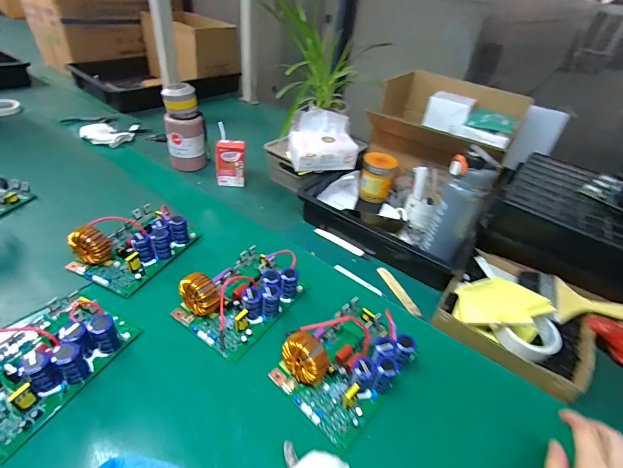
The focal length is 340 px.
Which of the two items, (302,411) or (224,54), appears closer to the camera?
(302,411)

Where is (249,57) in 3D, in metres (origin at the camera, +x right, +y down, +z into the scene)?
(-0.232, -0.664, 1.264)

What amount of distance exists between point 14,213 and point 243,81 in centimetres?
97.4

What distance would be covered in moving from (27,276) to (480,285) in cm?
80.7

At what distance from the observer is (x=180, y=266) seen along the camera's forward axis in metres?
0.628

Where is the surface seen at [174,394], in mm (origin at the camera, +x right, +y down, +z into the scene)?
(-185, 218, 455)

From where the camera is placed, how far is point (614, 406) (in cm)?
51.4

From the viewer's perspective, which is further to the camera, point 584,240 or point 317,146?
point 317,146

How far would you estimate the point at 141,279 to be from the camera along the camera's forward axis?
0.579 metres

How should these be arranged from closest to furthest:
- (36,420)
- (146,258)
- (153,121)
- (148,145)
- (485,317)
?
(36,420) < (485,317) < (146,258) < (148,145) < (153,121)

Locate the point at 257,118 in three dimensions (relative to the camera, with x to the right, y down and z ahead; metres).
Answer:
(-0.201, -0.432, 1.261)

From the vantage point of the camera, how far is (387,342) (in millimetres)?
478

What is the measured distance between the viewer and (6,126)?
1035 millimetres

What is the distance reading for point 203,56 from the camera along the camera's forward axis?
4.416 ft

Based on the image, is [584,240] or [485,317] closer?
[485,317]

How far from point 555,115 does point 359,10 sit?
164.7 cm

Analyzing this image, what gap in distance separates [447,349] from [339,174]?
44.8 cm

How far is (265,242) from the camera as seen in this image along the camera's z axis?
72.1 cm

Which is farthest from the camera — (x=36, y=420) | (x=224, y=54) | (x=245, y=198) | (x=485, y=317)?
(x=224, y=54)

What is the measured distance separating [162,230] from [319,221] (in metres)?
0.325

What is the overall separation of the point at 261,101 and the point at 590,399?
136.3 centimetres

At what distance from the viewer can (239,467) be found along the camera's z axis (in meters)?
0.387

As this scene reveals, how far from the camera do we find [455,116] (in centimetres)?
87.5
